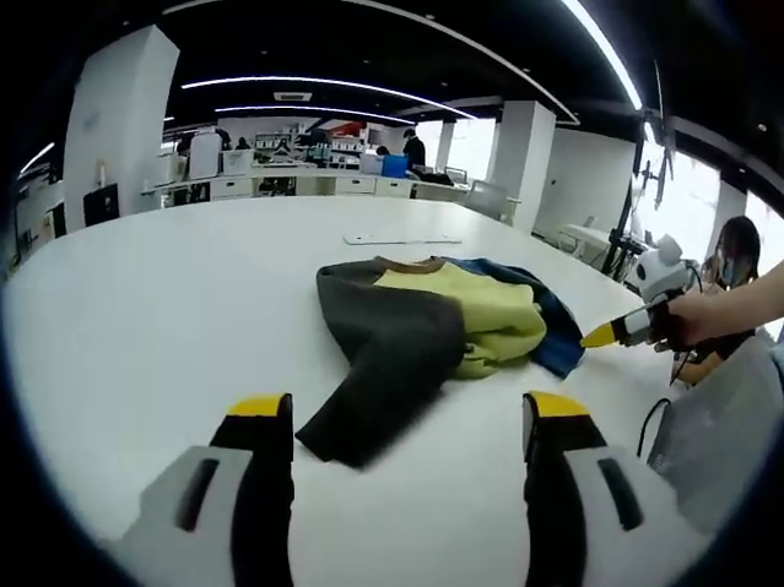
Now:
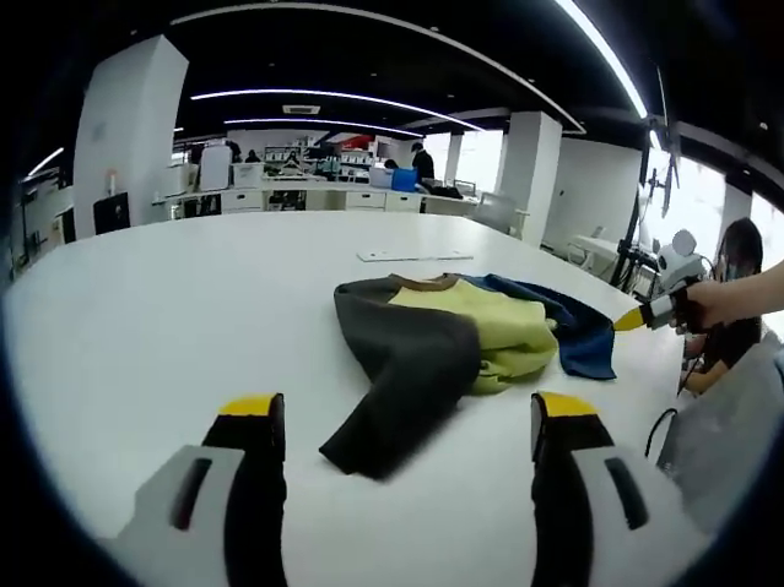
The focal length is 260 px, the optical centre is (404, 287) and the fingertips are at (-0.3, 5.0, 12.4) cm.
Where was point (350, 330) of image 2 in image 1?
[332, 313]
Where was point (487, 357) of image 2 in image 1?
[473, 340]
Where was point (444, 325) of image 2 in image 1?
[428, 306]
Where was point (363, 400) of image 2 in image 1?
[342, 384]
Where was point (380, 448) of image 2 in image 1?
[361, 433]
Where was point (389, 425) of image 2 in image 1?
[370, 410]
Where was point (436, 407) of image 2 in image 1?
[420, 391]
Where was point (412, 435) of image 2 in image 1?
[395, 420]
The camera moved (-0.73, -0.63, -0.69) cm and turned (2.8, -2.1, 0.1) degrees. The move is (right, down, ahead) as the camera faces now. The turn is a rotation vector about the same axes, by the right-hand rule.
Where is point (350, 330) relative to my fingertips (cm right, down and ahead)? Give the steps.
In image 1: (332, 313)
Lens distortion: small
Corrected for the turn = (332, 313) rotated by (-2.8, 2.1, -0.1) degrees = (342, 326)
Parallax in x = 342 - 350 = -8 px, too small to triangulate
Estimated depth ≈ 24.9 cm
Right of the camera ≈ -5.3 cm
Down from the camera ≈ 4.2 cm
From the fingertips = (right, down, depth) - fingertips = (-5.3, 4.2, 24.9) - (-0.3, 5.0, 12.4) = (-5.0, -0.8, 12.5) cm
If I closed now, would that point be between the fingertips? no
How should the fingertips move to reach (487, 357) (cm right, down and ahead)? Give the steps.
In image 1: (473, 340)
Lens distortion: small
Corrected for the turn = (473, 340) rotated by (-2.8, 2.1, -0.1) degrees = (484, 354)
Parallax in x = 484 - 487 = -3 px, too small to triangulate
Estimated depth ≈ 24.7 cm
Right of the camera ≈ 8.4 cm
Down from the camera ≈ 7.0 cm
From the fingertips = (right, down, depth) - fingertips = (8.4, 7.0, 24.7) - (-0.3, 5.0, 12.4) = (8.7, 2.0, 12.3) cm
If I closed now, would that point be between the fingertips? no
